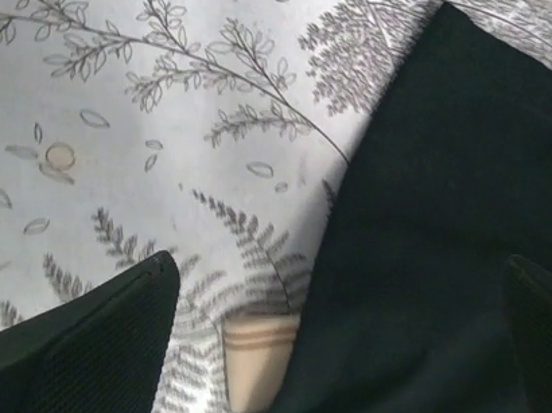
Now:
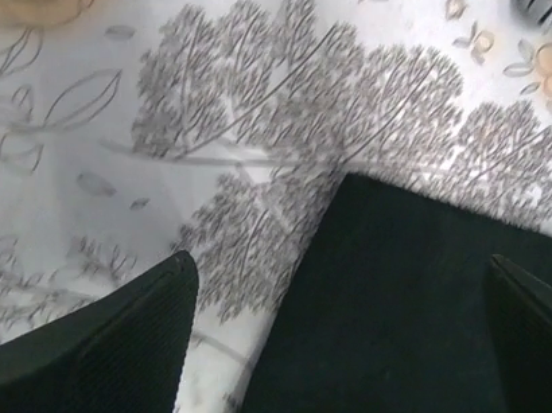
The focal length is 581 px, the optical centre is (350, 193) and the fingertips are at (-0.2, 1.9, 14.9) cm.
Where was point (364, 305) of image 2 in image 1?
[440, 122]
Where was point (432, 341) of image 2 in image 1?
[488, 162]
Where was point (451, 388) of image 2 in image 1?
[499, 204]
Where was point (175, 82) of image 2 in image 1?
out of view
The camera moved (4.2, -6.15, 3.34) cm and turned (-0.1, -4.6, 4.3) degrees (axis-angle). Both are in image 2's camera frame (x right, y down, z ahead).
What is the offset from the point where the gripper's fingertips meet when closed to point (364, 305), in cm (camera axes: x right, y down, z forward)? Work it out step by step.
Match in image 1: (440, 122)
Lens distortion: small
With the camera's turn undone = (440, 122) rotated by (0.1, 4.6, -4.3) degrees = (483, 111)
Parallax in y = 111 − 305 = -194 px
Pixels from centre = 111 − 193 = -82 px
Depth = (focal length × move down − pixels from centre × move ahead) ÷ parallax = (581 × (-6.15) − (-82) × 3.34) ÷ (-194) = (-3573.15 − (-273.88)) ÷ (-194) = -3299.27 ÷ (-194) = 17.0 cm
Right of the camera = (x − centre x) × depth ÷ focal length = (364 − 350) × 17.0 ÷ 581 = 0.4 cm
Down from the camera = (y − centre y) × depth ÷ focal length = (305 − 193) × 17.0 ÷ 581 = 3.3 cm
From the fingertips = (right, down, depth) − fingertips = (0.4, 3.3, 17.0) − (-0.2, 1.9, 14.9) = (0.6, 1.4, 2.1) cm
Between the fingers? no
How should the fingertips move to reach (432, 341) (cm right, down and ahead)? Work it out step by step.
Match in image 1: (488, 162)
Lens distortion: small
With the camera's turn undone = (488, 162) rotated by (0.1, 4.6, -4.3) degrees = (535, 148)
Parallax in y = 148 − 341 = -193 px
Pixels from centre = 148 − 193 = -45 px
Depth = (focal length × move down − pixels from centre × move ahead) ÷ parallax = (581 × (-6.15) − (-45) × 3.34) ÷ (-193) = (-3573.15 − (-150.3)) ÷ (-193) = -3422.85 ÷ (-193) = 17.7 cm
Right of the camera = (x − centre x) × depth ÷ focal length = (432 − 350) × 17.7 ÷ 581 = 2.5 cm
Down from the camera = (y − centre y) × depth ÷ focal length = (341 − 193) × 17.7 ÷ 581 = 4.5 cm
From the fingertips = (right, down, depth) − fingertips = (2.5, 4.5, 17.7) − (-0.2, 1.9, 14.9) = (2.7, 2.6, 2.8) cm
Between the fingers? no
